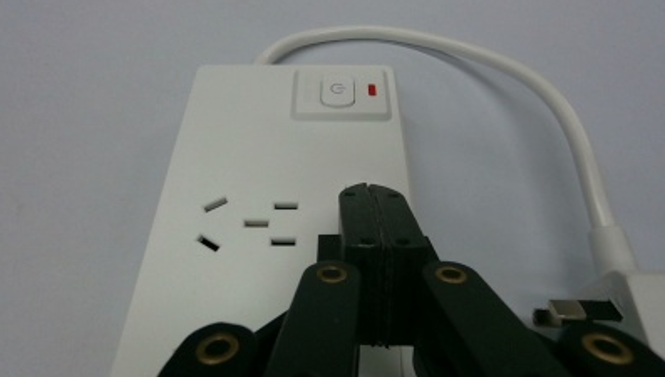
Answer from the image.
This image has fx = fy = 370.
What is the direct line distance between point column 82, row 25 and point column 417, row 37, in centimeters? About 19.3 cm.
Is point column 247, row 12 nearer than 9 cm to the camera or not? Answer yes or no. No.
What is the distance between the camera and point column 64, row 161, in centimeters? About 16.2 cm.
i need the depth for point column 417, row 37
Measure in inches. About 7.6 in.
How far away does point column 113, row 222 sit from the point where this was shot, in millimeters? About 146 mm.
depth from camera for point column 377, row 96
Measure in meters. About 0.144 m.
